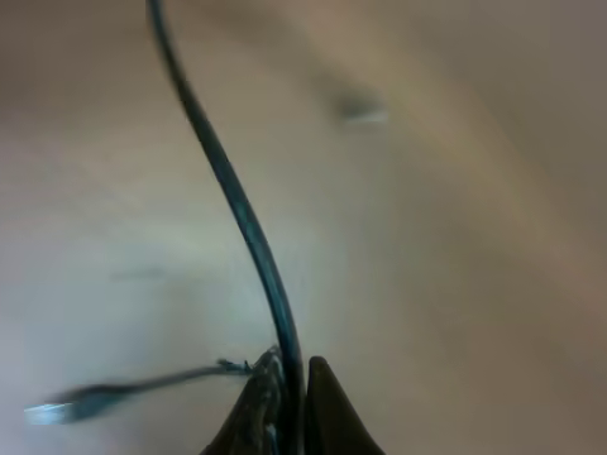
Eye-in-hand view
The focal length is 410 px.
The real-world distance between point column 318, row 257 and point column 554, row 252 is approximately 20.1 centimetres.
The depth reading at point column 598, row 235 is 34.6 centimetres.
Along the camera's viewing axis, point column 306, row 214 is 28.3 centimetres out.
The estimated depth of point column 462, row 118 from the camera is 32.9 centimetres.
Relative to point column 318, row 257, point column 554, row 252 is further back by 5.1 centimetres.
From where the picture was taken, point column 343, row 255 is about 28.5 centimetres away.
